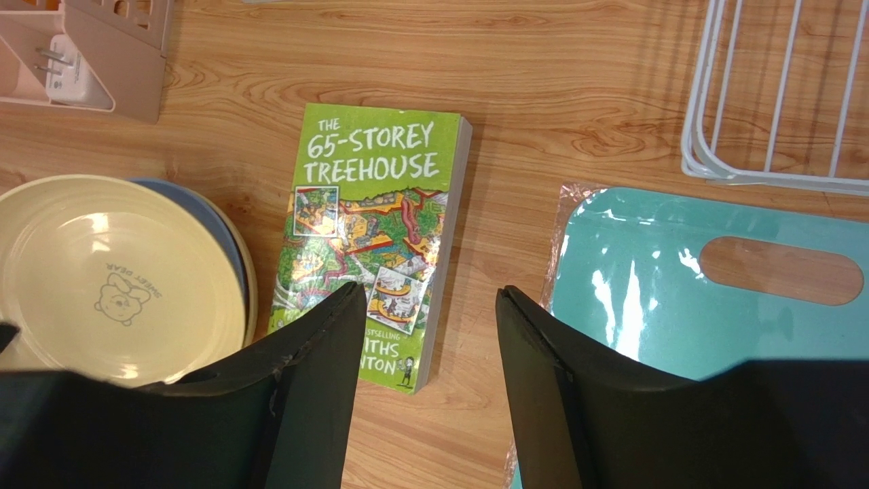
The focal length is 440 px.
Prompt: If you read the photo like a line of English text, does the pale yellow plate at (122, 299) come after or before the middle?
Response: Before

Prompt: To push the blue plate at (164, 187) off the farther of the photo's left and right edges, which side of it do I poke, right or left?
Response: Left

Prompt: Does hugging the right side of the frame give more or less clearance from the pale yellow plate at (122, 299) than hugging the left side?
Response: More

